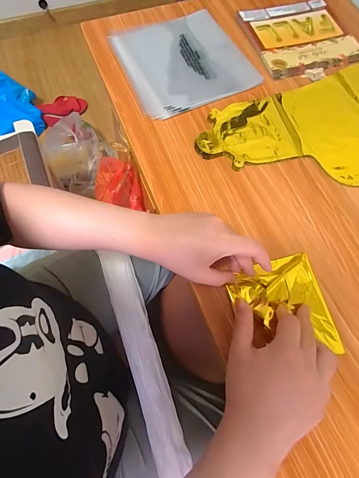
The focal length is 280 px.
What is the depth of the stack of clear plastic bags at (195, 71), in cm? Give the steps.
Edges: (109, 38), (262, 81)
True span ≈ 27.8 cm
Span in the image = sqrt((262 - 109)^2 + (81 - 38)^2) = 159 px
Distance = focal length * true span / span in the image = 280 * 27.8 / 159 = 49.0 cm
